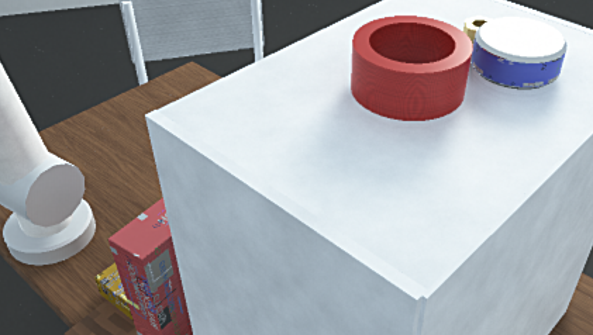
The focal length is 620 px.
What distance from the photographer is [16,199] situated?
0.884 m

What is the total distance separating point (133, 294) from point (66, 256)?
26.0 centimetres

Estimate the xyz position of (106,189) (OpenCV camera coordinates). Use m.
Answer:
(-0.328, 0.038, 1.095)

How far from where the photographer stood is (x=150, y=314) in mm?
757

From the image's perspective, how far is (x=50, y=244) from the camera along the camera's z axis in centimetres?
94.8

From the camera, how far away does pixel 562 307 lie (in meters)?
0.820

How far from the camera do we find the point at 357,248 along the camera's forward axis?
41.3cm

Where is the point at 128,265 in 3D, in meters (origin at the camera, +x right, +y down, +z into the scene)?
(-0.189, 0.111, 0.713)

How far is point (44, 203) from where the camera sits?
0.901 m

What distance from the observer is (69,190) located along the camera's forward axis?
36.67 inches

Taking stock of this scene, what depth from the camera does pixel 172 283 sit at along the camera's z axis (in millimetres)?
745

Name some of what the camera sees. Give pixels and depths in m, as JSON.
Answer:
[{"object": "can", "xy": [519, 52], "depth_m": 0.544}]
